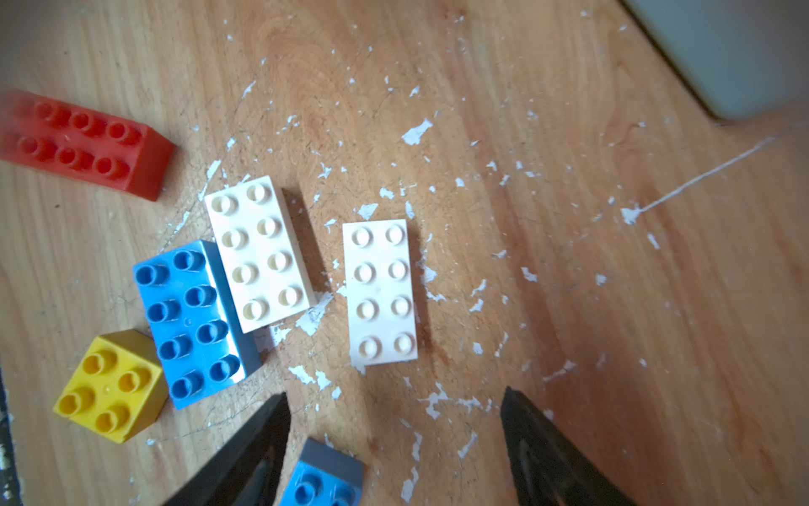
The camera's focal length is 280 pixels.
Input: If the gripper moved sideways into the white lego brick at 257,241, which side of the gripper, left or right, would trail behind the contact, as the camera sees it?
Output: Right.
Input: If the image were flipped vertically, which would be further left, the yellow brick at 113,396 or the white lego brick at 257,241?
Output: The yellow brick.
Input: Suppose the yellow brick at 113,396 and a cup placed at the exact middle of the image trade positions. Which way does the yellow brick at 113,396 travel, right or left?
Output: Right.
